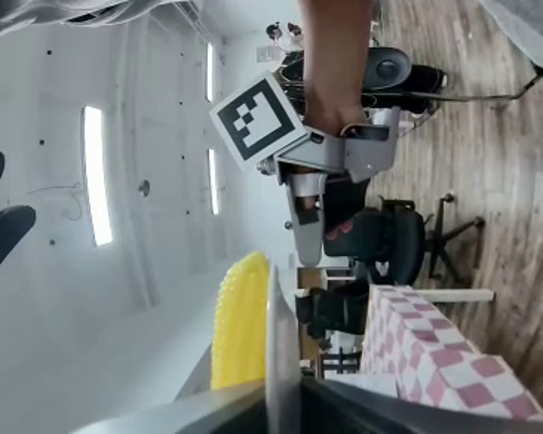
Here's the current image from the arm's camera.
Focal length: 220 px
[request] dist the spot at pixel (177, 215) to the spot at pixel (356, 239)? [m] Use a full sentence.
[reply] Measured point to point, the spot at pixel (177, 215) and the spot at pixel (356, 239) are 3.26 metres apart.
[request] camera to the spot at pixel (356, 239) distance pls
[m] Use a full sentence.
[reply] The camera is separated from the spot at pixel (356, 239) by 1.69 metres.
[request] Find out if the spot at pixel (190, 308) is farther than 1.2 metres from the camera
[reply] Yes
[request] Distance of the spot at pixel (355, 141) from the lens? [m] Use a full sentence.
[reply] The range from the camera to the spot at pixel (355, 141) is 0.20 metres.
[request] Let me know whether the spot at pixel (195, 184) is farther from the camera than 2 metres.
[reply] Yes
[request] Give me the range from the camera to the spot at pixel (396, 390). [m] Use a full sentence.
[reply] Seen from the camera, the spot at pixel (396, 390) lies at a depth of 0.52 metres.
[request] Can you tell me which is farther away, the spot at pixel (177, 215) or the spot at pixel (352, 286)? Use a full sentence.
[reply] Between the spot at pixel (177, 215) and the spot at pixel (352, 286), the greater distance from the camera belongs to the spot at pixel (177, 215).
